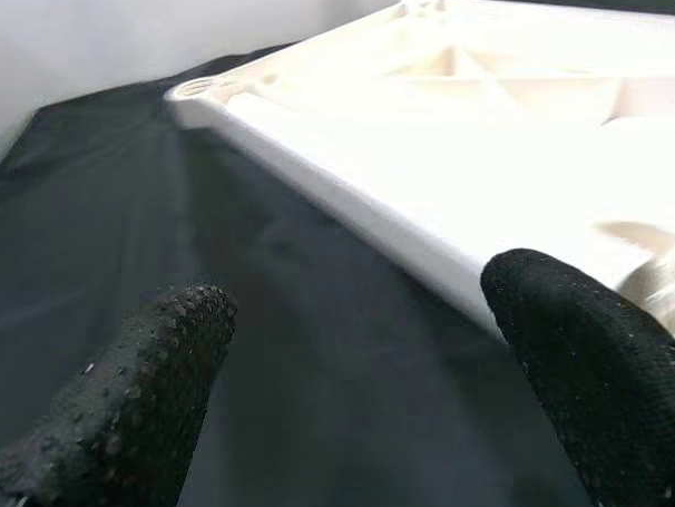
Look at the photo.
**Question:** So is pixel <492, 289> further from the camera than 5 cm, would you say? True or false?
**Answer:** true

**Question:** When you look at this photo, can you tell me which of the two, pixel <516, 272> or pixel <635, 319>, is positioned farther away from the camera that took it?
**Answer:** pixel <516, 272>

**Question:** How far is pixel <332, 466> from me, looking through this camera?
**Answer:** approx. 17.9 cm

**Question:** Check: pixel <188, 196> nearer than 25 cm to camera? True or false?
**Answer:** false

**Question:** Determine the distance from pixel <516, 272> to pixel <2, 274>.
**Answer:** approx. 36.9 cm

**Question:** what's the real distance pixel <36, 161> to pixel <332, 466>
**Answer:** approx. 48.5 cm

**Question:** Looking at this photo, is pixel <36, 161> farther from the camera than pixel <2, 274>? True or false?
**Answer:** true

